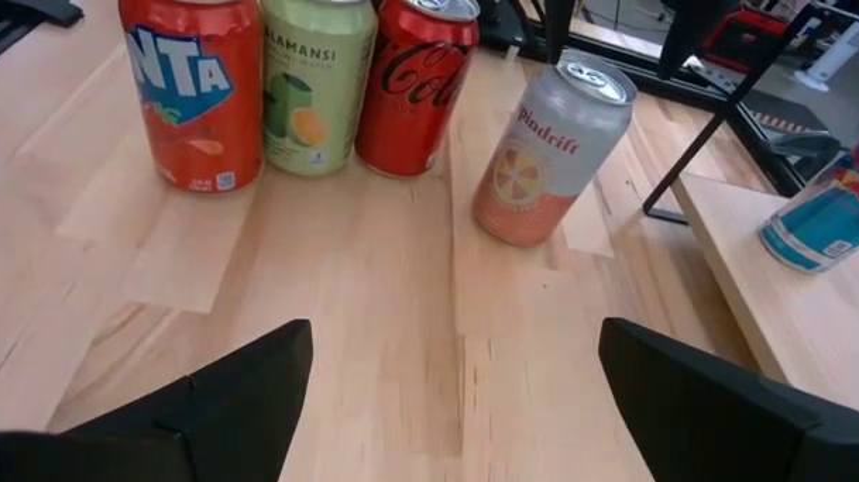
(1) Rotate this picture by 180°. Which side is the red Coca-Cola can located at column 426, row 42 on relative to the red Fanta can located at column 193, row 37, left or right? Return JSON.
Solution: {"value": "left"}
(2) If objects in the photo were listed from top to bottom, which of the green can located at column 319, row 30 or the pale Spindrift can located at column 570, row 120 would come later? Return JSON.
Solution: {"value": "the pale Spindrift can"}
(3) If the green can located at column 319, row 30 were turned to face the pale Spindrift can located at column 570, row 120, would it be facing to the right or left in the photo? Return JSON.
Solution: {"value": "right"}
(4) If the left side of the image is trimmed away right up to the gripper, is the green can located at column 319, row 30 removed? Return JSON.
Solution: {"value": "yes"}
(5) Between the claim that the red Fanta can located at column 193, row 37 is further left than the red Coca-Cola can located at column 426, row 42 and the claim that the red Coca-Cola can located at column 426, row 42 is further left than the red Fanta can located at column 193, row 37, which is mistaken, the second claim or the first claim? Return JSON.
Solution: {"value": "the second claim"}
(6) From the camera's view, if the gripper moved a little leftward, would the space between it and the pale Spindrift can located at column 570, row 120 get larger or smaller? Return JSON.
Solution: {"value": "larger"}
